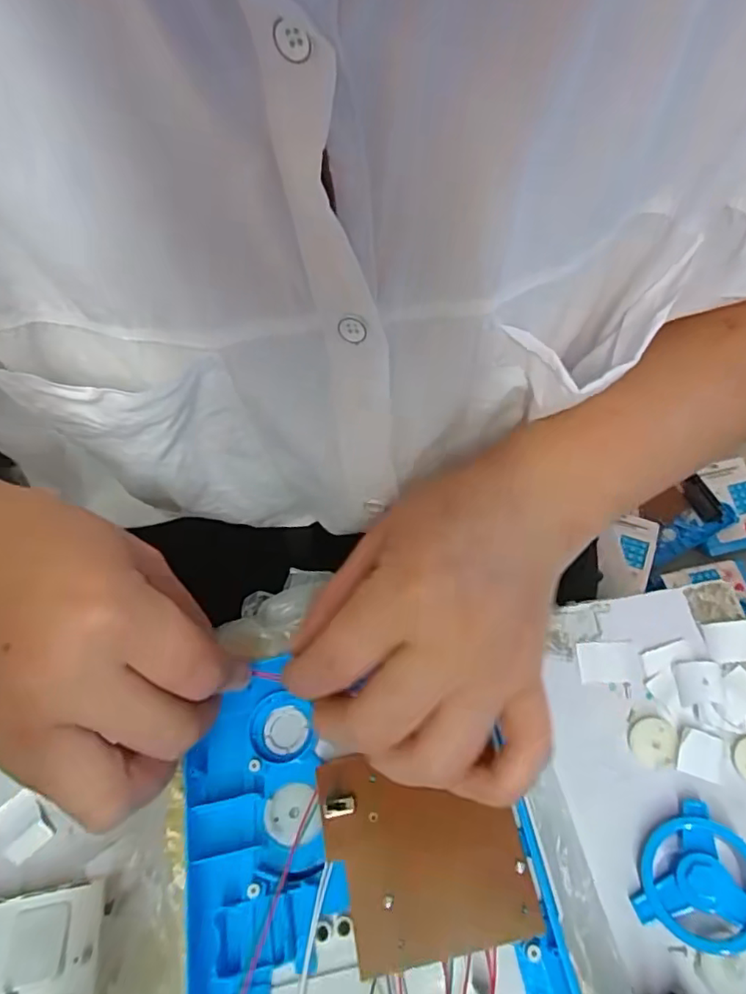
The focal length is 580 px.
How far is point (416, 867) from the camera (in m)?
0.222
